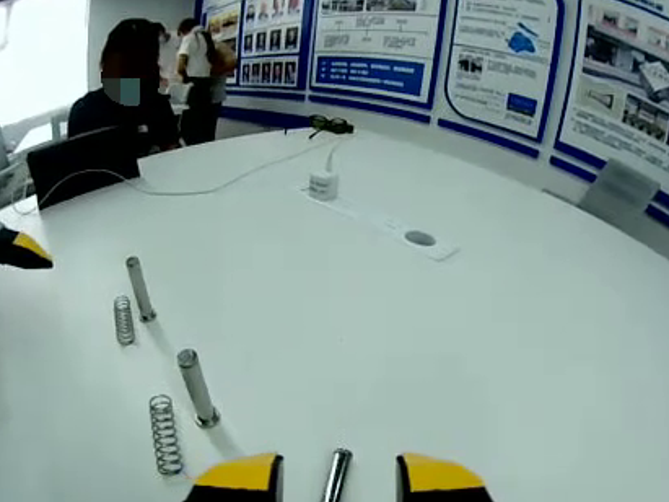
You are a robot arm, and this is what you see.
depth from camera for the spot at x=539, y=483
a: 21 cm
b: 15 cm
b
How much distance separates the camera from the spot at x=311, y=35?
a: 157 cm
b: 255 cm
b
What's the depth of the spot at x=140, y=494 in this frame?
a: 25 cm
b: 13 cm
b
Distance of the spot at x=472, y=217 from the lens?
a: 109 cm
b: 12 cm
c: 25 cm
d: 52 cm
d
In terms of distance to the camera, which is greater: the spot at x=174, y=90 or the spot at x=279, y=57?
a: the spot at x=174, y=90
b: the spot at x=279, y=57
b
What's the camera's distance to the spot at x=174, y=233?
a: 18 cm
b: 39 cm
b
The spot at x=472, y=217 is how far from the spot at x=140, y=494?
a: 96 cm
b: 55 cm
b
